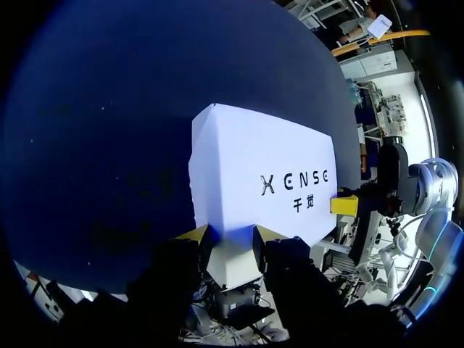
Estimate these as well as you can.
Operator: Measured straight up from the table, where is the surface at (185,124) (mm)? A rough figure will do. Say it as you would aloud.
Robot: Zero millimetres
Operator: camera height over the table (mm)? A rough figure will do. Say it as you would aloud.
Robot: One hundred thirty-three millimetres
